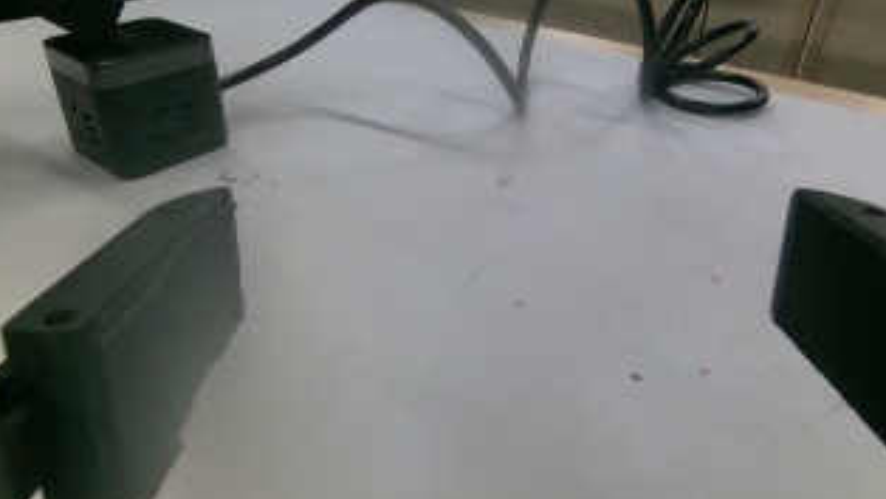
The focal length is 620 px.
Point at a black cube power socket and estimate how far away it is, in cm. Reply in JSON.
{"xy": [134, 77], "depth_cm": 26.7}
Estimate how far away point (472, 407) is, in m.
0.17
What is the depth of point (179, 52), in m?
0.28
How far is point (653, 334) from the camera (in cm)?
20.1
